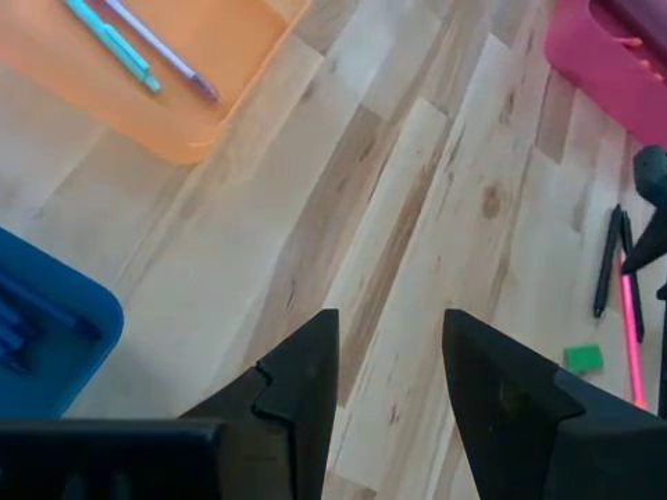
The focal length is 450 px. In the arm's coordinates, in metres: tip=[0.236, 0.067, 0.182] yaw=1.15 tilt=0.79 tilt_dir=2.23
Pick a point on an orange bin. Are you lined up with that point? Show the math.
Orange bin: pixel (223, 34)
Spot straight below the gripper: (238, 379)
Offset right in the image ~ -0.034 m
Offset up in the image ~ 0.254 m
Image right, in the arm's axes = (cos(yaw), sin(yaw)) = (cos(1.15), sin(1.15)) = (0.408, 0.913)
Image up, in the arm's axes = (-sin(yaw), cos(yaw)) = (-0.913, 0.408)
Move = offset right * image right + offset up * image up = -0.034 * (0.408, 0.913) + 0.254 * (-0.913, 0.408) = (-0.246, 0.073) m
New position = tip + move = (0.236, 0.067) + (-0.246, 0.073) = (-0.010, 0.140) m
Length of the move = sqrt((-0.246)**2 + 0.073**2) = 0.257 m
Lined up (within 0.02 m)? 0.257 >= 0.02, so no
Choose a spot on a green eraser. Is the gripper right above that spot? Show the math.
Green eraser: pixel (584, 360)
Spot straight below the gripper: (238, 379)
Offset right in the image ~ 0.315 m
Offset up in the image ~ 0.023 m
Image right, in the arm's axes = (cos(yaw), sin(yaw)) = (cos(1.15), sin(1.15)) = (0.408, 0.913)
Image up, in the arm's axes = (-sin(yaw), cos(yaw)) = (-0.913, 0.408)
Move = offset right * image right + offset up * image up = 0.315 * (0.408, 0.913) + 0.023 * (-0.913, 0.408) = (0.108, 0.297) m
New position = tip + move = (0.236, 0.067) + (0.108, 0.297) = (0.344, 0.364) m
Length of the move = sqrt(0.108**2 + 0.297**2) = 0.316 m
Lined up (within 0.02 m)? 0.316 >= 0.02, so no
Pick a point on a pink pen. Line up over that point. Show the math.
Pink pen: pixel (152, 36)
Spot straight below the gripper: (238, 379)
Offset right in the image ~ -0.080 m
Offset up in the image ~ 0.225 m
Image right, in the arm's axes = (cos(yaw), sin(yaw)) = (cos(1.15), sin(1.15)) = (0.408, 0.913)
Image up, in the arm's axes = (-sin(yaw), cos(yaw)) = (-0.913, 0.408)
Move = offset right * image right + offset up * image up = -0.080 * (0.408, 0.913) + 0.225 * (-0.913, 0.408) = (-0.238, 0.019) m
New position = tip + move = (0.236, 0.067) + (-0.238, 0.019) = (-0.002, 0.086) m
Length of the move = sqrt((-0.238)**2 + 0.019**2) = 0.239 m
Lined up already (within 0.02 m)? 0.239 >= 0.02, so no
